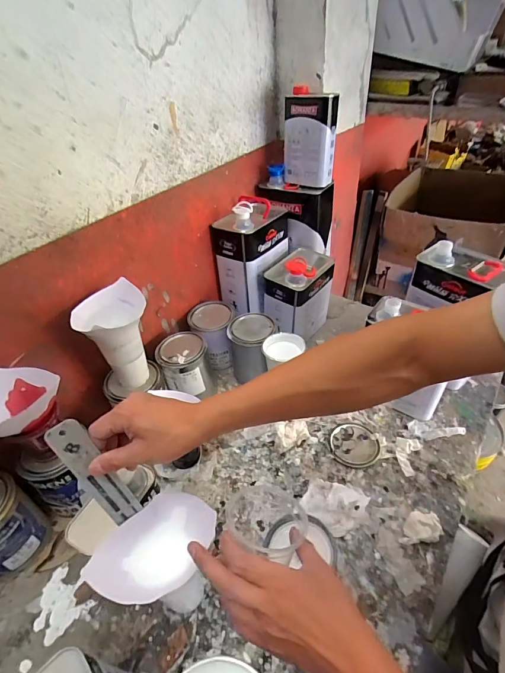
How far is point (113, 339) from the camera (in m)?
0.570
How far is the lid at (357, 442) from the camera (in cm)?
68.3
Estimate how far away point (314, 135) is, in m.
0.805
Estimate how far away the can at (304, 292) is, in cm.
89.4
